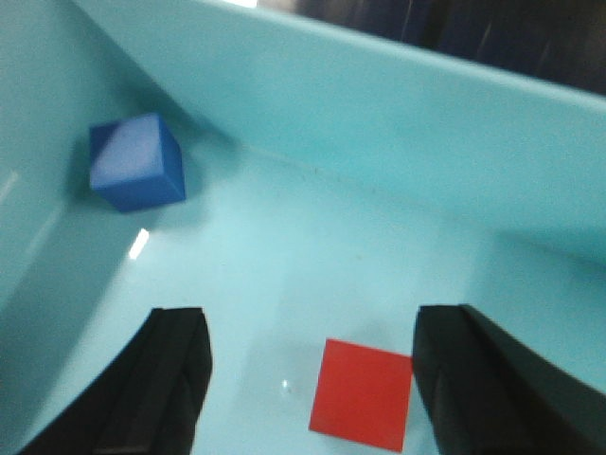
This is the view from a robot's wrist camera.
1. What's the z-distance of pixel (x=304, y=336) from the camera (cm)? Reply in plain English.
Pixel (x=304, y=336) lies at roughly 22.9 centimetres from the camera.
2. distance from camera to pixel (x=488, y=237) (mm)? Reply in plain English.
The depth of pixel (x=488, y=237) is 242 millimetres.
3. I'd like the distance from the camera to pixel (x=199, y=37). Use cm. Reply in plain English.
Looking through the camera, pixel (x=199, y=37) is about 19.8 centimetres away.
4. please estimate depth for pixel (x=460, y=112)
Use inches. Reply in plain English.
The estimated depth of pixel (x=460, y=112) from the camera is 6.9 inches.
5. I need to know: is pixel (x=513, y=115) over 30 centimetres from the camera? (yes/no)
no
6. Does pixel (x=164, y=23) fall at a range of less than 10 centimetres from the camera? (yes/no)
no
